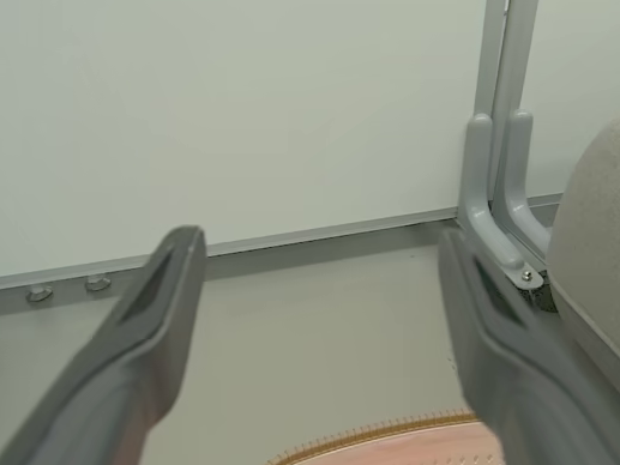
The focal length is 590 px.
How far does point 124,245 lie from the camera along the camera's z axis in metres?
0.837

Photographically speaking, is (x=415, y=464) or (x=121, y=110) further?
(x=121, y=110)

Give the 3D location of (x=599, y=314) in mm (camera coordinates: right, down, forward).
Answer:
(313, 89, 640)

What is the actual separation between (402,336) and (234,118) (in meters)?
0.373

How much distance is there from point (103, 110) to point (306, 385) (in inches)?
16.91

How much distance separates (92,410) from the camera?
7.1 cm

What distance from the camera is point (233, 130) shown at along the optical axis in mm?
789

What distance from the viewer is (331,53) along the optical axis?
769mm

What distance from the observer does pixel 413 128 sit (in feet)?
2.814

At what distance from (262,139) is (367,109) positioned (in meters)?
0.154

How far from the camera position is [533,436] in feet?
0.234

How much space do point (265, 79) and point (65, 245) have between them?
0.359 meters

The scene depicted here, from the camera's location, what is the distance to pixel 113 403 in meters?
0.073

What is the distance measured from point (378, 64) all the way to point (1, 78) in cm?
47.2

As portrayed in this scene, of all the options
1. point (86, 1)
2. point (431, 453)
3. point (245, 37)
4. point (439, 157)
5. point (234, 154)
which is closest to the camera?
point (431, 453)

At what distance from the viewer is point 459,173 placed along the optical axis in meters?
0.920

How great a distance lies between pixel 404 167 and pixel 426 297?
198 mm

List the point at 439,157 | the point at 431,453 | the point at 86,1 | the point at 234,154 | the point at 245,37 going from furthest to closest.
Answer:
the point at 439,157 > the point at 234,154 > the point at 245,37 > the point at 86,1 > the point at 431,453

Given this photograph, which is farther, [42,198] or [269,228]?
[269,228]

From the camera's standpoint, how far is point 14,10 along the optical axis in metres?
0.647

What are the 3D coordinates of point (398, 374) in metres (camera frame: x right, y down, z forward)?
(0.113, 0.181, 0.756)

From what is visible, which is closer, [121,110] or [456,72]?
[121,110]

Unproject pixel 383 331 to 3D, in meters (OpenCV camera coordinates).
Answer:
(0.102, 0.137, 0.821)
